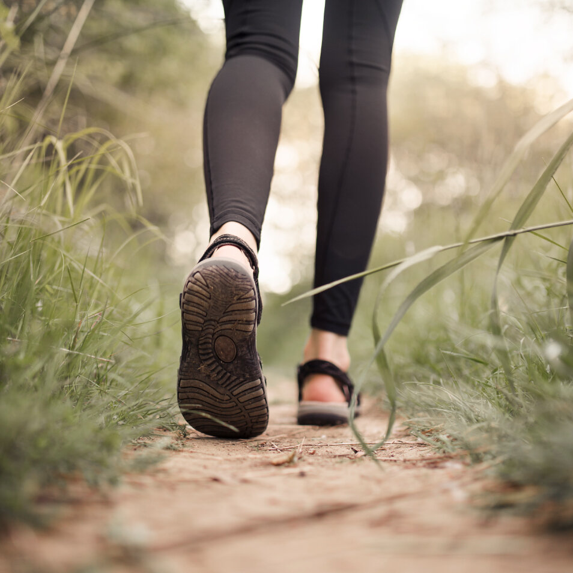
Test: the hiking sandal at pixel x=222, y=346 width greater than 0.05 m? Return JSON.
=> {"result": true}
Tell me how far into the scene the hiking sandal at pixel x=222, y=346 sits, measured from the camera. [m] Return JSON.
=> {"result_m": 0.853}
